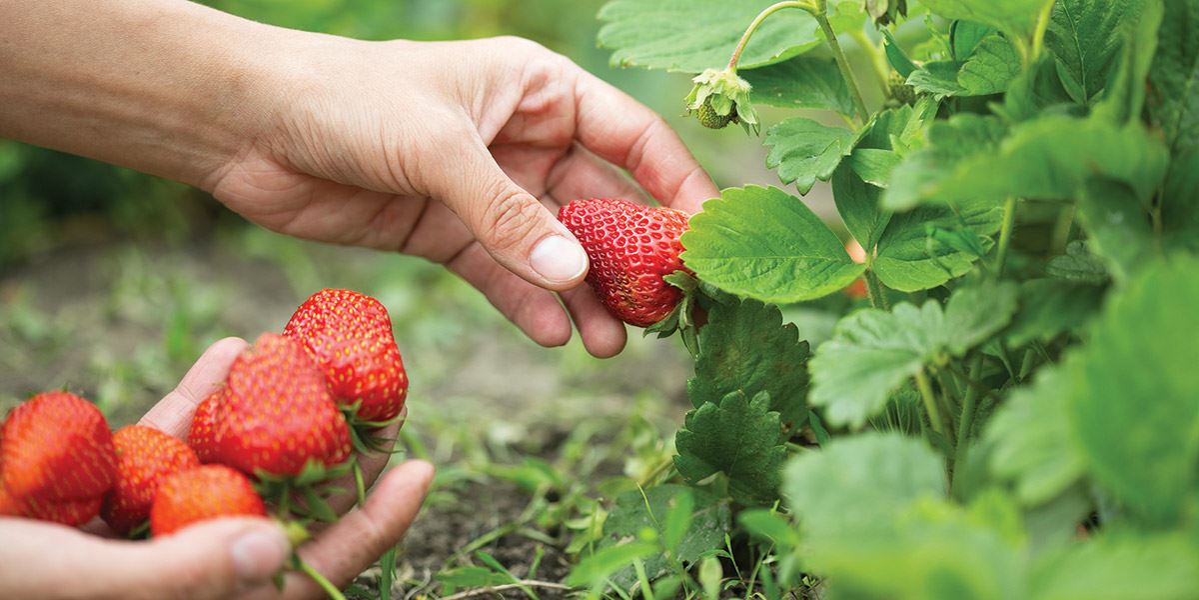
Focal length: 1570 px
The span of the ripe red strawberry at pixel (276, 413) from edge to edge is four centimetres.
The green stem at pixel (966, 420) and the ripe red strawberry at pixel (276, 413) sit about twenty-two centimetres from each other.
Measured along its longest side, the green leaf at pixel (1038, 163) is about seven centimetres.
